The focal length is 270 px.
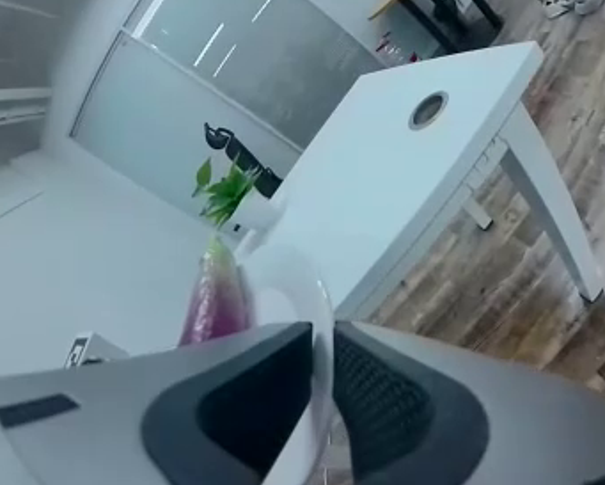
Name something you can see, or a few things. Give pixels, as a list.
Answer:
- eggplant [213,290]

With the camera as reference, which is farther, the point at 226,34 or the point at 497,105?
the point at 226,34

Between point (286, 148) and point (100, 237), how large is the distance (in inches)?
66.25

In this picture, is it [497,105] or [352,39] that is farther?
[352,39]

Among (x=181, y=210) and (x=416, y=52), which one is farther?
(x=181, y=210)

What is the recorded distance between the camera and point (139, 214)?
2.164 m

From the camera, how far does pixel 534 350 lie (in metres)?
0.624

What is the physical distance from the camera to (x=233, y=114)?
6.995ft

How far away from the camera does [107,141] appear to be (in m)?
2.118

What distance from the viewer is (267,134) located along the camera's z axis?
2.236m

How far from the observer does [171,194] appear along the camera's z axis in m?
2.420

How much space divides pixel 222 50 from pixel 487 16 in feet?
6.929

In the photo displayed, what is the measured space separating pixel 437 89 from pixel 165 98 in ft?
7.913

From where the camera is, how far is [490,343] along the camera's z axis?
0.760 meters

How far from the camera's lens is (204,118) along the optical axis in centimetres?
212.4

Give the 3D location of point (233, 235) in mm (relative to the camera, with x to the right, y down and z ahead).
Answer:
(-681, -61, 2631)

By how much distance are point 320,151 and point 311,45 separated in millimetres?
1862

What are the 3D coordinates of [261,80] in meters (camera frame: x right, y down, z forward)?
(-0.371, -1.349, 2.010)
